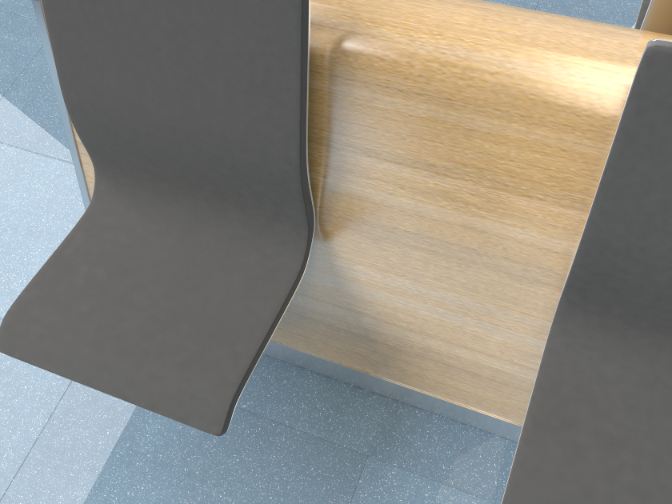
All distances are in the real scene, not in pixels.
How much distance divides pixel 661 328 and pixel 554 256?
0.21 metres

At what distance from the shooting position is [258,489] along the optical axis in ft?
5.06

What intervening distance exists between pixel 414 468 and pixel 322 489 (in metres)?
0.21

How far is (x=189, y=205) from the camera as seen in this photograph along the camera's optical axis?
143 centimetres

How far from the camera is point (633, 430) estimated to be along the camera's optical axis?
1140mm

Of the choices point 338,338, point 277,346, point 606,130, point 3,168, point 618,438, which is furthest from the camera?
point 3,168

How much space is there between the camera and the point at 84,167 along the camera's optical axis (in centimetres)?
155

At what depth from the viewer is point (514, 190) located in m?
1.16

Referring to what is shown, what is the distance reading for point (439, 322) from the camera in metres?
1.41

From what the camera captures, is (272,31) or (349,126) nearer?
(272,31)

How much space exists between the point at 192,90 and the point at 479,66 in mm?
480

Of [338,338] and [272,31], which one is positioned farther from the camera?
[338,338]

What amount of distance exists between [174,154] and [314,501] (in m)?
0.78

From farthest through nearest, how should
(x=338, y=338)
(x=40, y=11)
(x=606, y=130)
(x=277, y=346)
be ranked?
(x=277, y=346)
(x=338, y=338)
(x=40, y=11)
(x=606, y=130)

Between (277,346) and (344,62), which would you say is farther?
(277,346)

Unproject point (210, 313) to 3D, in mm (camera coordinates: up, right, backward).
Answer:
(-114, -235, -1325)

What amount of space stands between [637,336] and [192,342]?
2.54 ft

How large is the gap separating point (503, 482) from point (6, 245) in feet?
4.69

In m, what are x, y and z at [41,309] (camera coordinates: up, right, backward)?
(-0.11, -0.56, -1.35)

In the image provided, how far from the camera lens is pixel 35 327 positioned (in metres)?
1.33

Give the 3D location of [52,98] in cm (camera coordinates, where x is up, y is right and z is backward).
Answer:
(48, -88, -222)

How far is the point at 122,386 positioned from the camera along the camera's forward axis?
1.27 meters

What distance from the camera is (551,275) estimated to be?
1233 millimetres
